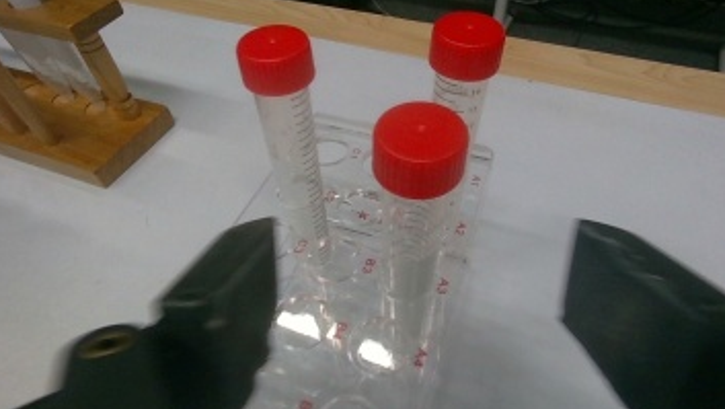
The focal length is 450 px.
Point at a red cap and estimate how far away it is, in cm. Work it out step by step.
Location: (422, 132)
Edge pixels: (420, 103), (420, 198)
Size in the image = 198 - 103 = 95 px
Real size ≈ 2.1 cm
Distance from the camera = focal length · real size / size in the image = 450 · 2.1 / 95 = 9.9 cm
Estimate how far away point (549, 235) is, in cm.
23.7
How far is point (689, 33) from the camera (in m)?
1.535
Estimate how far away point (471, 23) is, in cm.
12.5
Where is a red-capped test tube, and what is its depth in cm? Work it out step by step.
Location: (467, 44)
Edge pixels: (430, 61), (487, 80)
Size in the image = √((487 - 430)² + (80 - 61)²) = 60 px
Real size ≈ 1.7 cm
Distance from the camera = focal length · real size / size in the image = 450 · 1.7 / 60 = 12.8 cm
